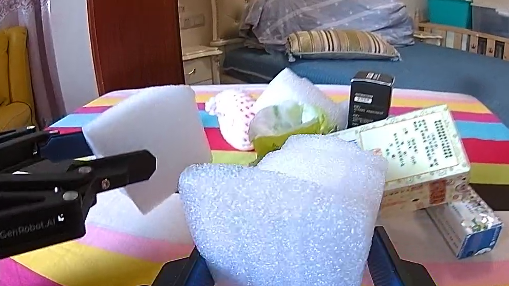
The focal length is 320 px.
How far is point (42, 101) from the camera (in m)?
1.409
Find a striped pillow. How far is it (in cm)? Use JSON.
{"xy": [304, 43], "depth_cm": 150.7}
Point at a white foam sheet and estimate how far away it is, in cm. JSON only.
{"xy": [158, 120], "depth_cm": 18.1}
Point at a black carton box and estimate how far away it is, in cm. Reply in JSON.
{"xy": [369, 103], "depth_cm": 29.6}
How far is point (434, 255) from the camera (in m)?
0.203
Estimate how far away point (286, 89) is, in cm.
29.3
